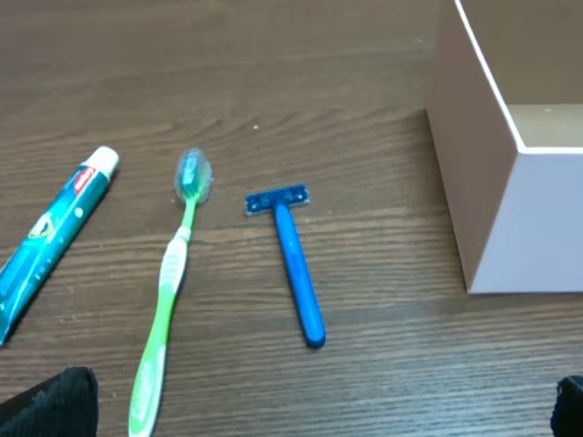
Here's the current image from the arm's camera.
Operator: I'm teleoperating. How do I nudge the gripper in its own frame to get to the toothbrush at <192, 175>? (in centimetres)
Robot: 9.1 cm to the left, then 3.1 cm down, then 21.8 cm forward
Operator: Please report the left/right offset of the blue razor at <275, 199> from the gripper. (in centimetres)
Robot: 3.7 cm to the left
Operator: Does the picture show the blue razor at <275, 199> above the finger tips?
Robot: yes
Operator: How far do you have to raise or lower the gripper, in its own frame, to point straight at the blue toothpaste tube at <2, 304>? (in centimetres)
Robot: 7.5 cm down
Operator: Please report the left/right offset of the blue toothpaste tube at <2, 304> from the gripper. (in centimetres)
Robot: 17.9 cm to the left
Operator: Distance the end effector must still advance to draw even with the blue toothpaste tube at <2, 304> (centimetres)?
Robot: 13.5 cm
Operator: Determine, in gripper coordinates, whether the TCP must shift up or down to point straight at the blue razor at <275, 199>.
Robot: down
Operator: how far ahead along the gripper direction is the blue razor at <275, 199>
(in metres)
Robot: 0.213 m
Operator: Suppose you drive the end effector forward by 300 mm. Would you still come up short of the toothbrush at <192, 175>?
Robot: no
